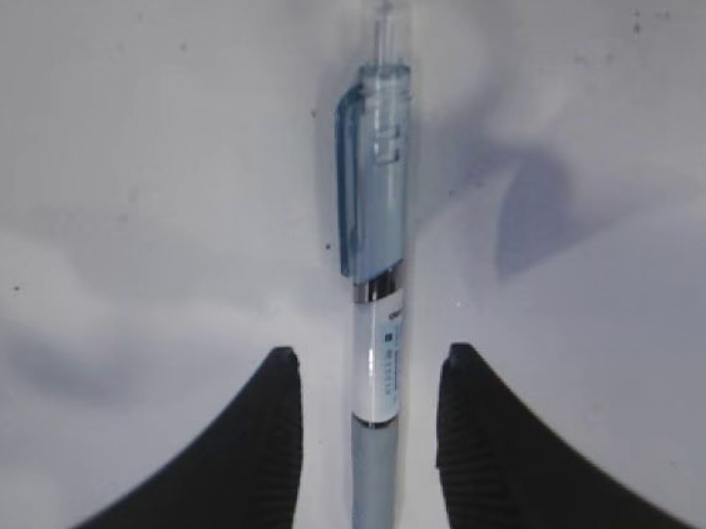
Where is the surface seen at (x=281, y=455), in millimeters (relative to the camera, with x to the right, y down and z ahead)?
(-11, 29, 95)

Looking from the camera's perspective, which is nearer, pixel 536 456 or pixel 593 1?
pixel 536 456

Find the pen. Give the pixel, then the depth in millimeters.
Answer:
(380, 283), 139 millimeters

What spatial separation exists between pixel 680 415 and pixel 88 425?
0.521ft

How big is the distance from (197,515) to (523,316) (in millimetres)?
98

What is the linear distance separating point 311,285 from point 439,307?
0.03 meters

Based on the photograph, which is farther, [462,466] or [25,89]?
[25,89]

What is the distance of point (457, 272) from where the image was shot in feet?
0.47

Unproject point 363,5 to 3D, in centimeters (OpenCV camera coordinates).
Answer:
(0.2, -5.3, 12.5)

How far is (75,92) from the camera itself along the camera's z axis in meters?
0.14

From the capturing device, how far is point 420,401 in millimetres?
161

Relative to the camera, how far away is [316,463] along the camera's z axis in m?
0.17

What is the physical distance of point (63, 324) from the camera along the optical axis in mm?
170

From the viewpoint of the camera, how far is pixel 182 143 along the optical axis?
0.14 m

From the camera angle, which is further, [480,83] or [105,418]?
[105,418]

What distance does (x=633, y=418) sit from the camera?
153 mm

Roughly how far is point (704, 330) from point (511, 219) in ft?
0.17

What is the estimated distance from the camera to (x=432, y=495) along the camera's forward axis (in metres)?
0.17
